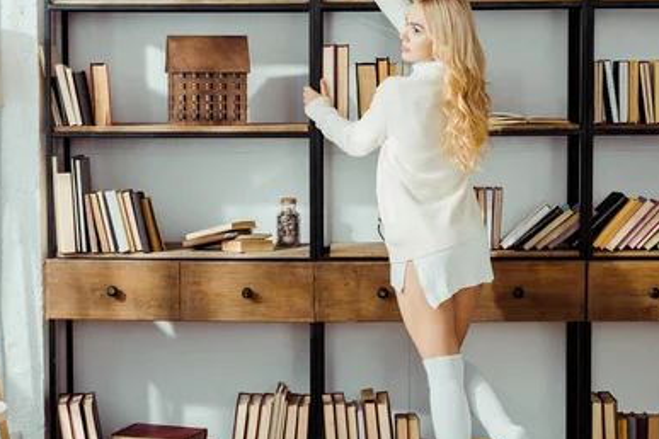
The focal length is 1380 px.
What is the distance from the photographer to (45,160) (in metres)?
4.97

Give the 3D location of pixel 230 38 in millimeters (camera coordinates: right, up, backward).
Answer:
(-356, 653, -4970)

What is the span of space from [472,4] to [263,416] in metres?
1.66

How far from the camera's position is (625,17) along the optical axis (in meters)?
5.25

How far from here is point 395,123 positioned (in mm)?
4483

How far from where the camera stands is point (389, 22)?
17.2 ft

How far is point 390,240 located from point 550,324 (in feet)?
3.36

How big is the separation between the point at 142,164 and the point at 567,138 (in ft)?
5.33

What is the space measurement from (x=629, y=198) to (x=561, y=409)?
2.95ft

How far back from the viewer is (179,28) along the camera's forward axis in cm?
526

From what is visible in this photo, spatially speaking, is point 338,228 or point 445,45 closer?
point 445,45

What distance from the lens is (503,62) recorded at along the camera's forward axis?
525cm

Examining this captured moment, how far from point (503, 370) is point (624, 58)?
1276 mm

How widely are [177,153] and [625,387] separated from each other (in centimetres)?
194

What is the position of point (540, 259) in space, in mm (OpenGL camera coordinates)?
(752, -143, -4937)

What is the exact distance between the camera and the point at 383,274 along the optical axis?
16.1 feet

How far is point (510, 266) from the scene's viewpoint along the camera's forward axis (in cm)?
493

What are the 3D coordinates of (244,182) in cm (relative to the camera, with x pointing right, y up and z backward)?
(-33, 14, -531)

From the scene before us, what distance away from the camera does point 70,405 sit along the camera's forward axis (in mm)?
5028
